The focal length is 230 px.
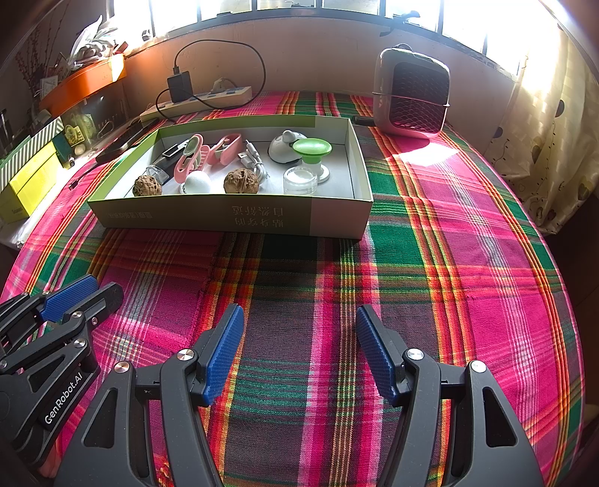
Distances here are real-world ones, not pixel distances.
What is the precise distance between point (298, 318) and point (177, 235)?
11.4 cm

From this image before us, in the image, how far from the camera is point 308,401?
96 millimetres

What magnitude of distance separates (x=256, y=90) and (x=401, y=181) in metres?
0.437

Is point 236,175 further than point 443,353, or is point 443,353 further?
point 236,175

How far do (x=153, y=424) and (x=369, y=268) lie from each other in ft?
0.535

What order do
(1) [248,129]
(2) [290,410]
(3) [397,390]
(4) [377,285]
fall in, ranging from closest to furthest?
(3) [397,390]
(2) [290,410]
(4) [377,285]
(1) [248,129]

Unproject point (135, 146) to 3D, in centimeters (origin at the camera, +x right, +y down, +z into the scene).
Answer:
(-27.5, -17.7, 28.8)

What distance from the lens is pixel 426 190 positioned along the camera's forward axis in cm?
19.9

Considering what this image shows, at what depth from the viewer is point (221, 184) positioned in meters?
0.199

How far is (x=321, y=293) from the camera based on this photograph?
0.439 ft

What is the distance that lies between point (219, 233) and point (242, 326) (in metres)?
0.077

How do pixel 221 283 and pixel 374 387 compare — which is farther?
pixel 221 283

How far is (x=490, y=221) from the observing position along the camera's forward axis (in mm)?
176

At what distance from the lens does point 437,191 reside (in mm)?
201

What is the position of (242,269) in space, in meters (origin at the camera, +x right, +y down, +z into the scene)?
(-0.035, 0.012, 0.144)

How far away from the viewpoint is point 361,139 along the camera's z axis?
0.864 ft

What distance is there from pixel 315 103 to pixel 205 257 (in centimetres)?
37.4

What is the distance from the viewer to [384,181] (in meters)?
0.204

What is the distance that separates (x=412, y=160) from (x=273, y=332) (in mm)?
246

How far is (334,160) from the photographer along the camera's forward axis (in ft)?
0.729

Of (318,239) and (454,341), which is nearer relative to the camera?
(454,341)

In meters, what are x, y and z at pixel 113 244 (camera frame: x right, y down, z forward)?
(-0.165, -0.007, 0.157)

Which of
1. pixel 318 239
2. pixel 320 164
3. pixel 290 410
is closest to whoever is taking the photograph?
pixel 290 410
